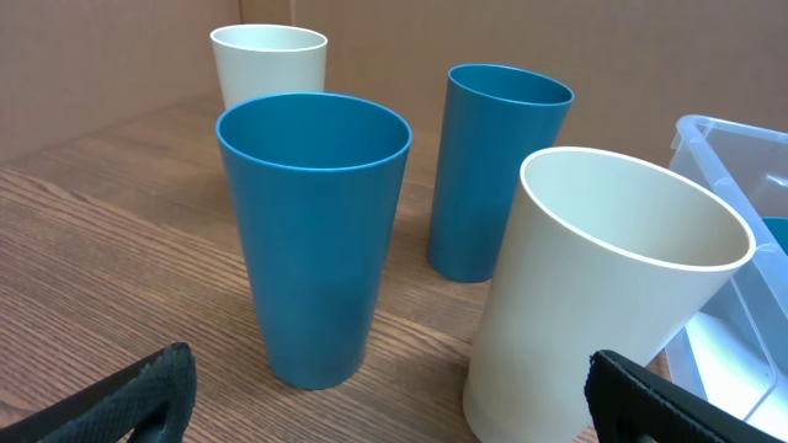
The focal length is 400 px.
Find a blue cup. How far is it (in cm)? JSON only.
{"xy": [315, 145], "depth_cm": 23.6}
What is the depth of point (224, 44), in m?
0.303
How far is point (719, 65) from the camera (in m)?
0.451
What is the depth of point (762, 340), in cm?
19.4
